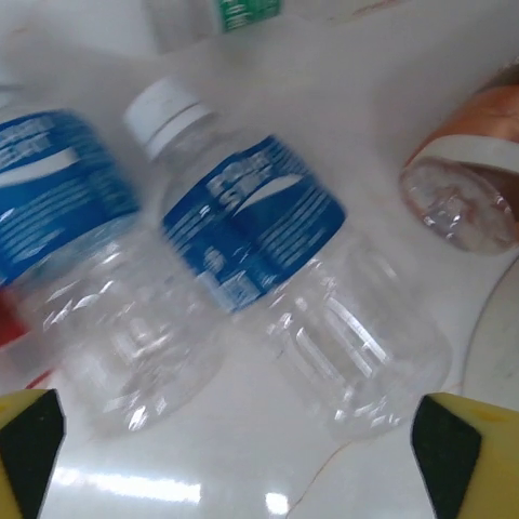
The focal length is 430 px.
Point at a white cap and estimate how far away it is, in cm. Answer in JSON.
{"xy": [164, 108], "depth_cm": 15.8}
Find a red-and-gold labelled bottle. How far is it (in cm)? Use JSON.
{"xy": [494, 173], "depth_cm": 15.5}
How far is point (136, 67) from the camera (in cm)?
19.9
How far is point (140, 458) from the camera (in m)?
0.21
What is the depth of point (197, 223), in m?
0.15
